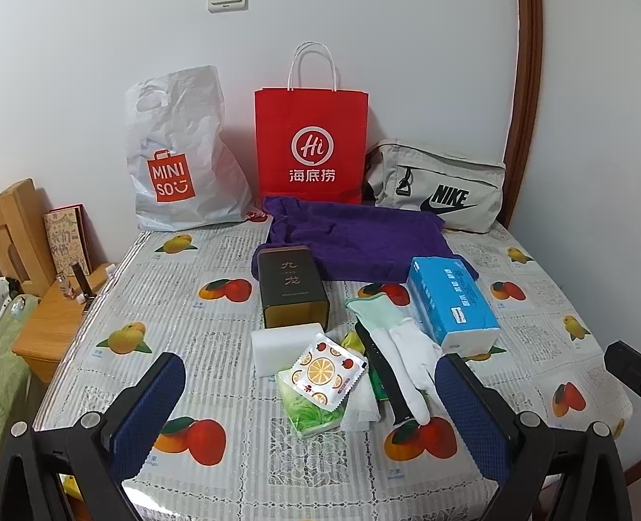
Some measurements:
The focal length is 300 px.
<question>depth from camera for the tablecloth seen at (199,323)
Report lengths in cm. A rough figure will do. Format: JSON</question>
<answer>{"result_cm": 39}</answer>
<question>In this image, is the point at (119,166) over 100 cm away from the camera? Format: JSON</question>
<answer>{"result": false}</answer>
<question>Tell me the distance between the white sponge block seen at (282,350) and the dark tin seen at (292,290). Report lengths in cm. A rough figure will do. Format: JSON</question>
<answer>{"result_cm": 8}</answer>
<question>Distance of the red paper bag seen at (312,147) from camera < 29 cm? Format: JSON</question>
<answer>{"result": false}</answer>
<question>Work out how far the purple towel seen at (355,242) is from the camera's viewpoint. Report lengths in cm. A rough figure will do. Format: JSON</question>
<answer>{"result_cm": 57}</answer>
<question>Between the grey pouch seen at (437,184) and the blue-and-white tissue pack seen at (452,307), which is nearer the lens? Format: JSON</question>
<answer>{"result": "blue-and-white tissue pack"}</answer>
